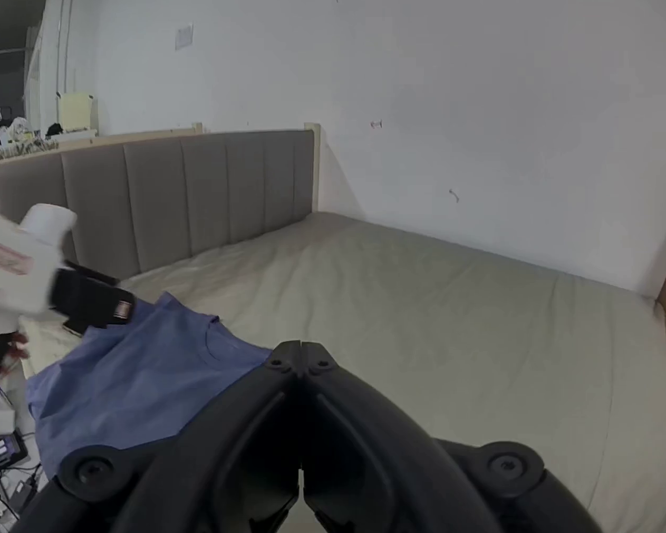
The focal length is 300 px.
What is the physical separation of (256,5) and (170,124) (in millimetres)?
1067

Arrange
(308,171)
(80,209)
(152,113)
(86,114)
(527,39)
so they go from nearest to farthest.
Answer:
(80,209) → (527,39) → (308,171) → (152,113) → (86,114)

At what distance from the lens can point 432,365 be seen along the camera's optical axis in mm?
511

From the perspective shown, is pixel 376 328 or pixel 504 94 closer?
pixel 376 328

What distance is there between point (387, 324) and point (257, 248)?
0.484m

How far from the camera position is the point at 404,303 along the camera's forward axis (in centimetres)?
68.8

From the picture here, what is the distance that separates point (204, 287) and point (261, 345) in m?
0.248

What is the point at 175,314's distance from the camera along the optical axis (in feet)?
1.780

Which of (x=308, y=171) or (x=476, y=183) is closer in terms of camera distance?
(x=476, y=183)

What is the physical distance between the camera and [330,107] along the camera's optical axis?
113.0cm

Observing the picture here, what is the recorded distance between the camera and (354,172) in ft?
3.919

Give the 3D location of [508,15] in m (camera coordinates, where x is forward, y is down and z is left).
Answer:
(0.646, -0.785, -0.626)

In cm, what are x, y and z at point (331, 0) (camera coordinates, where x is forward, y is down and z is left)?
(91.1, -108.9, -3.1)

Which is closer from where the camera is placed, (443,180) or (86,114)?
(443,180)

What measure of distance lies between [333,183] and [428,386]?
3.243 feet

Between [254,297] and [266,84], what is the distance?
3.665 ft

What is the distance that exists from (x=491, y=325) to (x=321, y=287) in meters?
0.407

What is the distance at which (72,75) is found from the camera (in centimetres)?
219.4

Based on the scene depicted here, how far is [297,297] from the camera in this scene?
0.680 m

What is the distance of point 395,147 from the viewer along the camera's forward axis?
106.8cm

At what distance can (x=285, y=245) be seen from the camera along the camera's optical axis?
0.935 metres

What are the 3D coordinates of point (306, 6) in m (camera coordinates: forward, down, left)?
(0.970, -1.125, 0.083)

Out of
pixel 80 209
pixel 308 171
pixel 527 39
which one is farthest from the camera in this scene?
pixel 308 171
